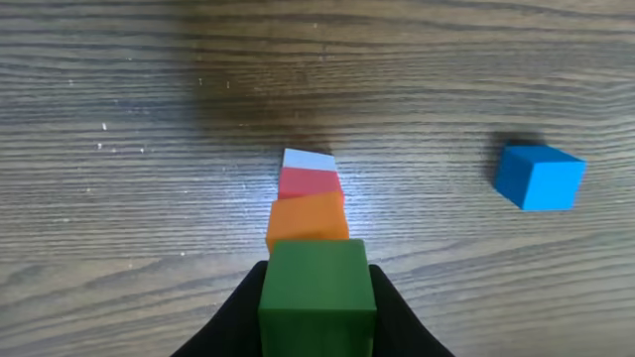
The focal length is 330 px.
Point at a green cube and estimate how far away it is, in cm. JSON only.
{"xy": [316, 308], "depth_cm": 7.0}
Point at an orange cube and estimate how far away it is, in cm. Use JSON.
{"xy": [308, 217], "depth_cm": 10.9}
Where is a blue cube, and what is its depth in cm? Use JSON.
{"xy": [541, 173], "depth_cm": 15.4}
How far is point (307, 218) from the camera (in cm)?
10.9
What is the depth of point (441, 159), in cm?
17.6
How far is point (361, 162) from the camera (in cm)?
17.5
